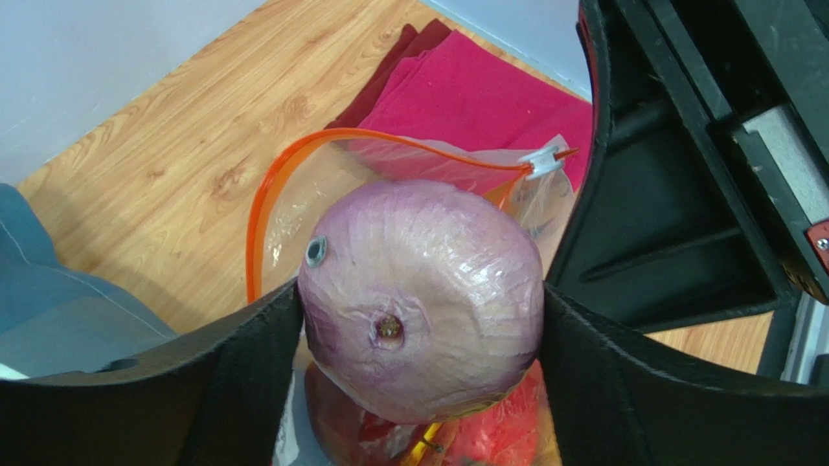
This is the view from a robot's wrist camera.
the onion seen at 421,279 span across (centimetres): 7.2
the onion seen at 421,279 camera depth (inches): 4.4
